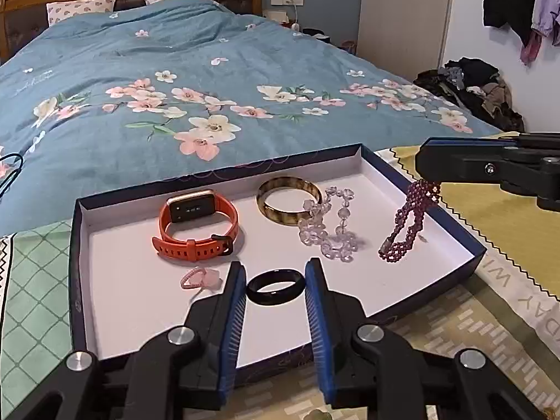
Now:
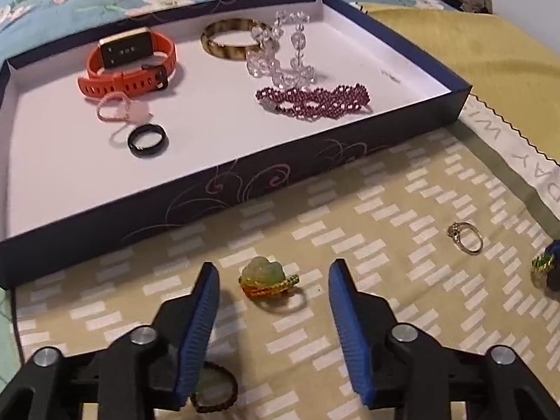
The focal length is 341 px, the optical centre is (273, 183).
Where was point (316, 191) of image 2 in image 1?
hidden
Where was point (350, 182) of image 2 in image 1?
hidden
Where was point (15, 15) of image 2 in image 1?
[63, 114]
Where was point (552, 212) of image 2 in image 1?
[547, 347]
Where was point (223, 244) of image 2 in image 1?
[287, 397]
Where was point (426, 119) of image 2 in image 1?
[446, 285]
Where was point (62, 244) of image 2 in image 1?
hidden
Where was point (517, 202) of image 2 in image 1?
[516, 345]
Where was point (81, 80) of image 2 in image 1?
[155, 240]
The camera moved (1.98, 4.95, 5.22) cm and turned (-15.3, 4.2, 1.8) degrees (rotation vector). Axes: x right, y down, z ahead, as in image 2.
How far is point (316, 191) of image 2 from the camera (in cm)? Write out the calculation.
Match in image 1: hidden, so can't triangulate
Depth by eye ~ 16.9 cm
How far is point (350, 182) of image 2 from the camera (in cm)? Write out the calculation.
Match in image 1: hidden, so can't triangulate
Depth by eye ~ 17.5 cm
